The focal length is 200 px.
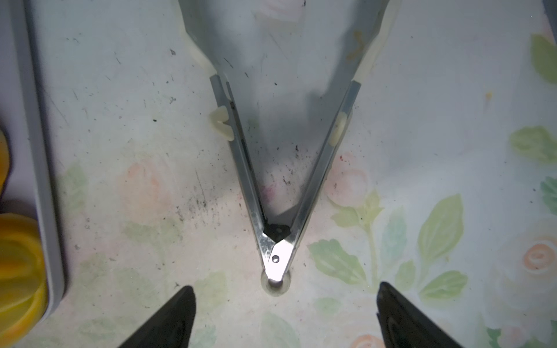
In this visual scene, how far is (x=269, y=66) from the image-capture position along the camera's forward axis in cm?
14.8

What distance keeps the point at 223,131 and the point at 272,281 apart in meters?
0.118

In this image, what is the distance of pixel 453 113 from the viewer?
143 millimetres

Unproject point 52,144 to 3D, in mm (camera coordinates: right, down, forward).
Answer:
(-180, -22, 162)

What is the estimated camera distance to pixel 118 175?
161 mm

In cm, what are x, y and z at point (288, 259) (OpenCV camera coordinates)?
(0.7, 5.9, 14.3)

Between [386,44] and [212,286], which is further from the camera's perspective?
[212,286]

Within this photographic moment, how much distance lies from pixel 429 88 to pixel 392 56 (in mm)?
35

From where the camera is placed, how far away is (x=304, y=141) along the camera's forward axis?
15.1 cm

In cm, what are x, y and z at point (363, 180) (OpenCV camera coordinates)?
(6.6, 0.5, 15.1)

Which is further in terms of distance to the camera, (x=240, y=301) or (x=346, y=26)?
(x=240, y=301)

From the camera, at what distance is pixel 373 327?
159mm

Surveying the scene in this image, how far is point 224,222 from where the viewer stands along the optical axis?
0.522ft

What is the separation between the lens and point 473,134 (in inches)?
5.65

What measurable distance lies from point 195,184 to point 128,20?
121 millimetres

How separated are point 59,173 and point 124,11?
0.423 ft

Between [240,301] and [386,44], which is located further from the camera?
[240,301]

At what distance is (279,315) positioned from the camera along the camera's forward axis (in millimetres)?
163

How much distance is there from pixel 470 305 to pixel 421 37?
20.0 cm

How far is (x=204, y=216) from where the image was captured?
0.523 feet

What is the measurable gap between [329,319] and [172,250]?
14.2 centimetres
